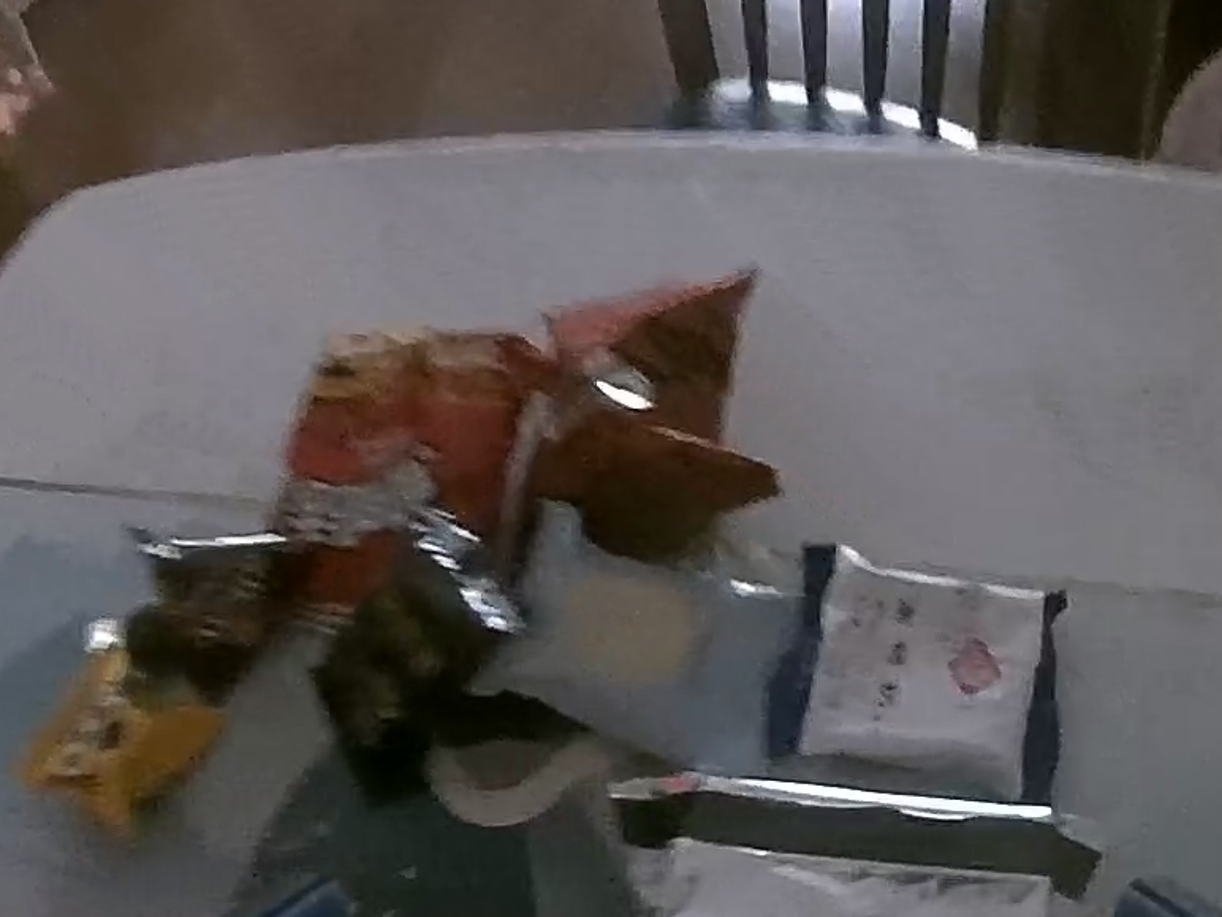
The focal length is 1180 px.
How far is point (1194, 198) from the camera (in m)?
0.404
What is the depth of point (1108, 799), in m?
0.308
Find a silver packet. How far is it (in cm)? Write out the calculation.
Pixel: (738, 867)
Opposite edges: (627, 854), (1076, 902)
Span in pixels = √((1076 - 627)² + (902 - 854)²) = 452 px
Real span ≈ 12.2 cm
Distance from the camera = focal length × real span / span in pixels = 1180 × 12.2 / 452 = 31.8 cm
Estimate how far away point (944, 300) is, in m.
0.395
